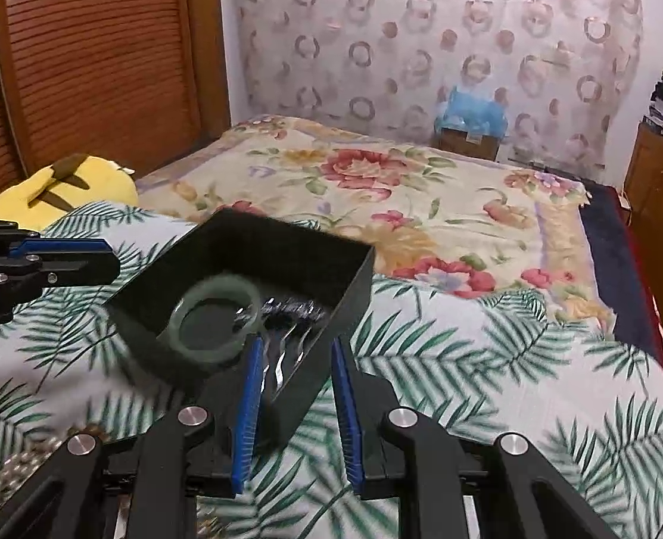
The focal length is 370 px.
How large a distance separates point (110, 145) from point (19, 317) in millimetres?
871

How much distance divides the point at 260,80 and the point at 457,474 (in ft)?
7.733

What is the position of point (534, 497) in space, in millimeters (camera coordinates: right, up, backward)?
(43, -47, -57)

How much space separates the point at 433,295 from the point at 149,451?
0.793ft

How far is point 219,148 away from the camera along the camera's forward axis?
1.164 metres

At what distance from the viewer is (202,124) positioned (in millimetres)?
1296

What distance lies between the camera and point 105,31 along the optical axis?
0.735 meters

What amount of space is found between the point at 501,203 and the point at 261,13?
1755mm

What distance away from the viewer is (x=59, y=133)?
72.6 centimetres

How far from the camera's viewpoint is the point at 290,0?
1.655 meters

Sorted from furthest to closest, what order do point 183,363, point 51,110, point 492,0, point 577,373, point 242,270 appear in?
point 492,0, point 51,110, point 242,270, point 577,373, point 183,363

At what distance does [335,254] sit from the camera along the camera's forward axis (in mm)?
249

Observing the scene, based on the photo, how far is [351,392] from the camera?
9.4 cm

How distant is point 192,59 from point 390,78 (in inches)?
43.56

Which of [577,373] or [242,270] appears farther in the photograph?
[242,270]

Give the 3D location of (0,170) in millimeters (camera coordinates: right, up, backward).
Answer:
(-816, 241, -607)

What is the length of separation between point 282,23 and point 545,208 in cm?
172.3

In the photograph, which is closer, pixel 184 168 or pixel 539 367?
pixel 539 367

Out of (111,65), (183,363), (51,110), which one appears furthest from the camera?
(111,65)

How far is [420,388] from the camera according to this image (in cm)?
21.9

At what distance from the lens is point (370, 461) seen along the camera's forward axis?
0.070m

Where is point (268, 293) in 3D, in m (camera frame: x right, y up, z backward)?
(-0.048, -0.019, -0.279)

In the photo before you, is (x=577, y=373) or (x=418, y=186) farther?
(x=418, y=186)
